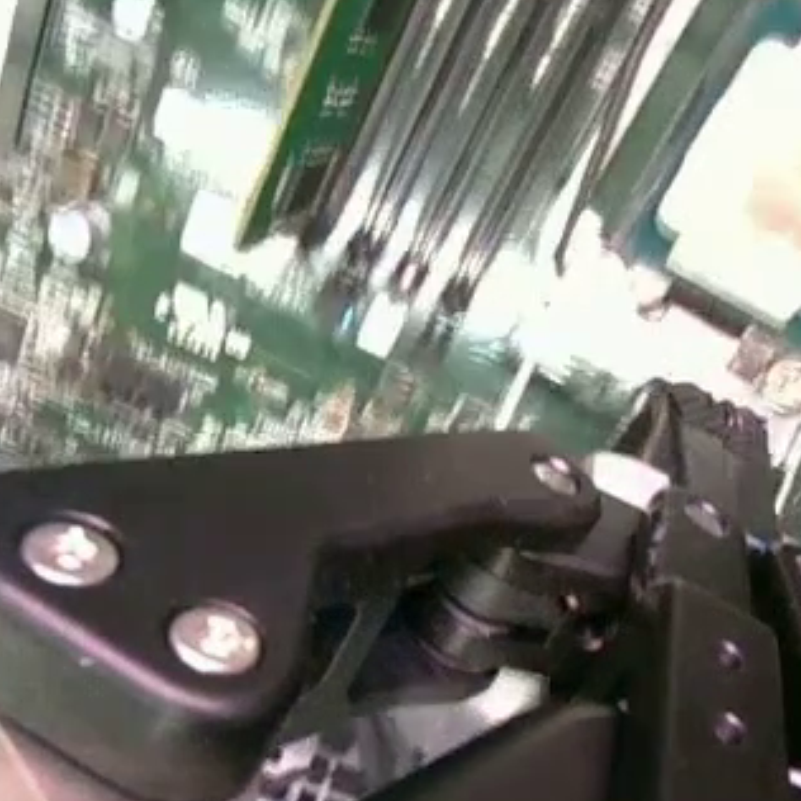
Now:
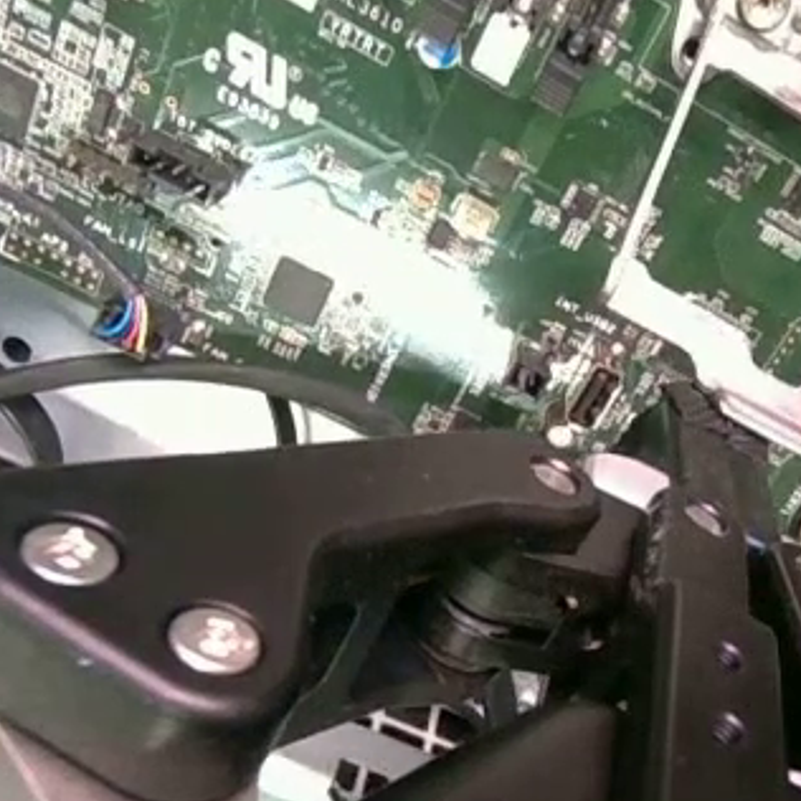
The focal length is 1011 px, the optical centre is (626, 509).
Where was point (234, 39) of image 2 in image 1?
[181, 287]
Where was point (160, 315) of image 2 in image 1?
hidden
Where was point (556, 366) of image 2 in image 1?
hidden
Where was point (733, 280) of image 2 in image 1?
hidden
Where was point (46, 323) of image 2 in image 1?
hidden
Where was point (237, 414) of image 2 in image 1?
hidden
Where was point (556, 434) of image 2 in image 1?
hidden
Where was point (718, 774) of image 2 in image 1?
on the gripper
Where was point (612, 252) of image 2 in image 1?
hidden
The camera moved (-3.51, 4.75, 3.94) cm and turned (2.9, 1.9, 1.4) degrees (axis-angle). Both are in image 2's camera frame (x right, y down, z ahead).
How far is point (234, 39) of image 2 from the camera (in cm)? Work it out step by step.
Match in image 1: (181, 287)
Lens distortion: small
Corrected for the turn = (181, 287) rotated by (-2.9, -1.9, -1.4) degrees = (140, 348)
Disparity in y = 348 − 39 = 309 px
Pixels from centre = 348 − 509 = -161 px
Depth = (focal length × move down − pixels from centre × move ahead) ÷ disparity = (1011 × 4.75 − (-161) × 3.94) ÷ 309 = (4802.25 − (-634.34)) ÷ 309 = 5436.59 ÷ 309 = 17.6 cm
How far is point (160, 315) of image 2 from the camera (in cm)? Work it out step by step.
Match in image 1: hidden, so can't triangulate
Estimated depth ≈ 19.5 cm
